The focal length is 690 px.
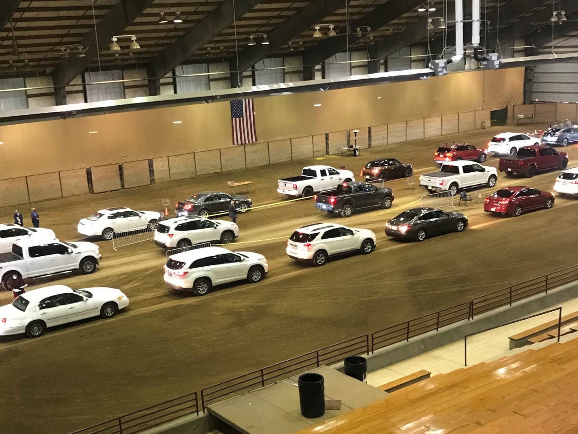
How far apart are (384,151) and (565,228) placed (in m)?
21.0

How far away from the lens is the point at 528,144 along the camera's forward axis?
4242 centimetres

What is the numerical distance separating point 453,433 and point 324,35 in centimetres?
3324

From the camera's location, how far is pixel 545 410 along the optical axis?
9.13m

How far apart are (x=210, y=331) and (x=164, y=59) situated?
74.4 feet

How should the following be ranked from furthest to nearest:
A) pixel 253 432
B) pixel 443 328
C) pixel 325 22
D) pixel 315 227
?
pixel 325 22
pixel 315 227
pixel 443 328
pixel 253 432

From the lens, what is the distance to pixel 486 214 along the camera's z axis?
97.5 feet

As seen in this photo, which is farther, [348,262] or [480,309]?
[348,262]

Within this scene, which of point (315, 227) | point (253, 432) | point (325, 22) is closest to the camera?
point (253, 432)

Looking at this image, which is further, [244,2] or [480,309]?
[244,2]

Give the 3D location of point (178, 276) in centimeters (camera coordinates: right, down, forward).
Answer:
(-332, 177, 2060)

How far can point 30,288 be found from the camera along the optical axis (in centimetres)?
2212

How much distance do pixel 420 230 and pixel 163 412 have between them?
1454cm

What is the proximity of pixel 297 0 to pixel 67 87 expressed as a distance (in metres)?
13.0

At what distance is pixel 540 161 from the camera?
36529 mm

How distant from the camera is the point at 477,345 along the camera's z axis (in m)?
16.9

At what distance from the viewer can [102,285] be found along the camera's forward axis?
2204cm

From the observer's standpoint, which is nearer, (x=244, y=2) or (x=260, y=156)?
(x=244, y=2)

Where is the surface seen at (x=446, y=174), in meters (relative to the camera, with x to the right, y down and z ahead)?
(7.48, -1.99, 32.95)

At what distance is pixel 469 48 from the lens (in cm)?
2583

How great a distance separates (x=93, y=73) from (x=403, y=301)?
80.2ft

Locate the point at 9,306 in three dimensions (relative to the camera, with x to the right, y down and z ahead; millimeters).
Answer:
(-7579, 2411, 18472)

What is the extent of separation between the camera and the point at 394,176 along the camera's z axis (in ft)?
121
